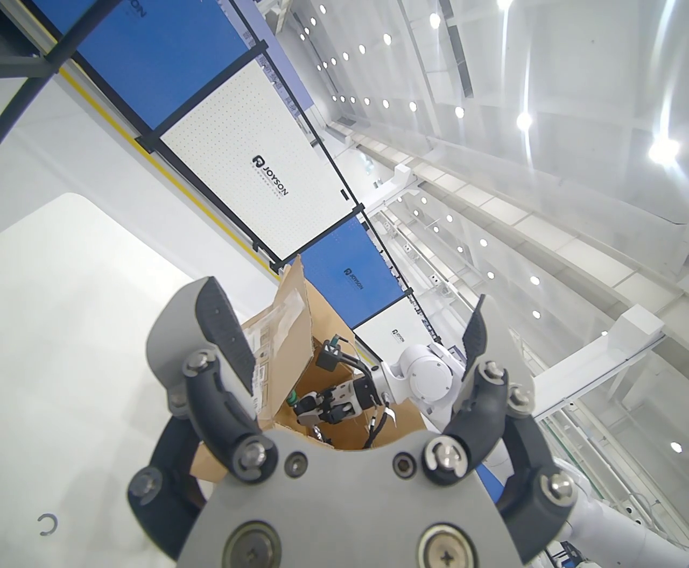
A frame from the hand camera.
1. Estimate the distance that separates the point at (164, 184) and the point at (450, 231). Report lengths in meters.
7.783 meters
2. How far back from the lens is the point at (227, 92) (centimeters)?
188.1 centimeters
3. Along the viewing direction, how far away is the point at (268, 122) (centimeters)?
206.7 centimeters
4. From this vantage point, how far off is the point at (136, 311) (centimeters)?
41.1 centimeters
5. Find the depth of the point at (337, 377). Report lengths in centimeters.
65.2 centimeters
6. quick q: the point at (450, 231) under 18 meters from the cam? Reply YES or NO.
YES
